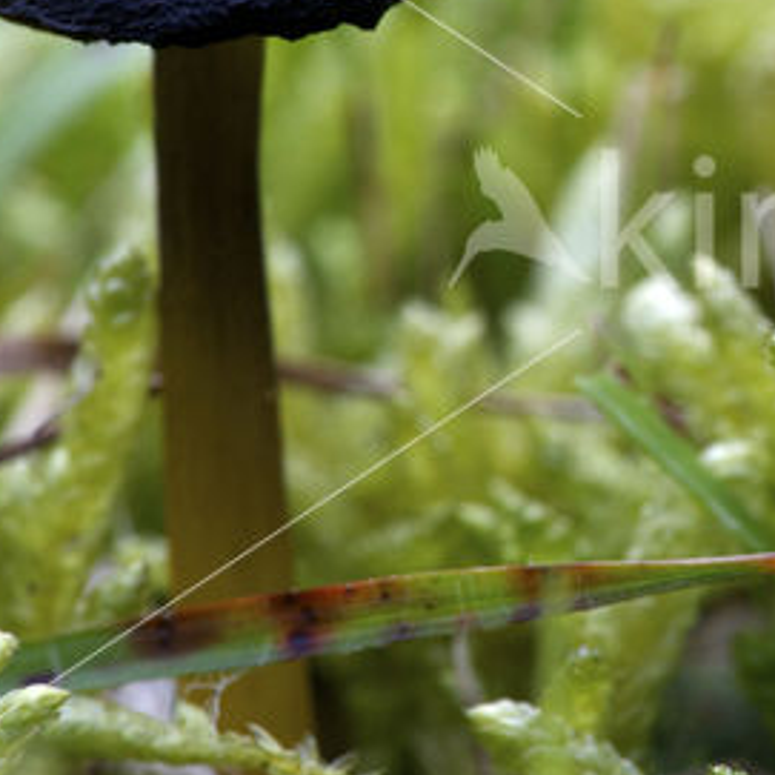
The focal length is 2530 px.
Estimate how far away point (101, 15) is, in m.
0.133
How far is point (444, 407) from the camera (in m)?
0.181
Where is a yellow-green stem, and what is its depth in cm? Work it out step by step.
Pixel: (218, 358)
Edges: (195, 50), (247, 719)
Span in the image = √((247 - 195)² + (719 - 50)²) = 671 px
True span ≈ 4.0 cm
Depth = focal length · true span / span in the image = 2530 · 4.0 / 671 = 15.1 cm
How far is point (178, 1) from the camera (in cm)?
13.3
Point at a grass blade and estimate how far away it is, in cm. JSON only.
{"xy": [353, 616], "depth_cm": 14.6}
